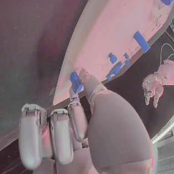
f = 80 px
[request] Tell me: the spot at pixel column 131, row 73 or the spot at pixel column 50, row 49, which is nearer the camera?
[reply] spot at pixel column 50, row 49
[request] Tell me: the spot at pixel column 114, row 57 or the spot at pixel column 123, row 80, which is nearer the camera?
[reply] spot at pixel column 114, row 57
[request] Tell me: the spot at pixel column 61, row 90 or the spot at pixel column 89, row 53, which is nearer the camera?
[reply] spot at pixel column 89, row 53
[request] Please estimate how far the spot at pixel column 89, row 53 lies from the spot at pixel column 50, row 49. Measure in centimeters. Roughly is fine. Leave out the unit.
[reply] 5
